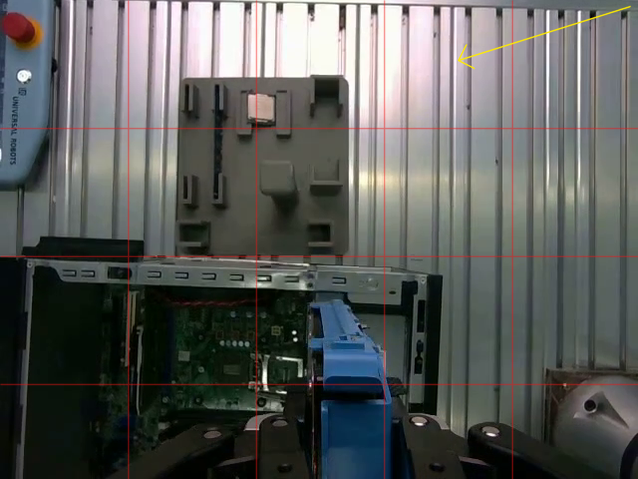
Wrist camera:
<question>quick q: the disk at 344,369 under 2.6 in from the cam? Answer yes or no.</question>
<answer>no</answer>
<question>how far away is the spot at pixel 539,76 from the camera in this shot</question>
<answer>Depth: 19.7 in.</answer>
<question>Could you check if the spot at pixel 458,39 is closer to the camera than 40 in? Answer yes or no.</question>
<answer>yes</answer>
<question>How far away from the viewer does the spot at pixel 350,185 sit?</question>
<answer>That's 19.5 in.</answer>
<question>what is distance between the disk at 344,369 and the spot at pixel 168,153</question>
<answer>About 17.5 in apart.</answer>
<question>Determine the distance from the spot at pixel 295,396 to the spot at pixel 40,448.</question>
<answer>I'd say 13.2 in.</answer>
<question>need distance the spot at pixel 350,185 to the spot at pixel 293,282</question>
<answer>Estimated: 8.4 in.</answer>
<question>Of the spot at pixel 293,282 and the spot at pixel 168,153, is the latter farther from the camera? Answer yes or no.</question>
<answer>yes</answer>
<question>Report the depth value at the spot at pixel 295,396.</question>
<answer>Somewhere near 5.6 in.</answer>
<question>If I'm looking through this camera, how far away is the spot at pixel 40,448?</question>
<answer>I'd estimate 13.5 in.</answer>
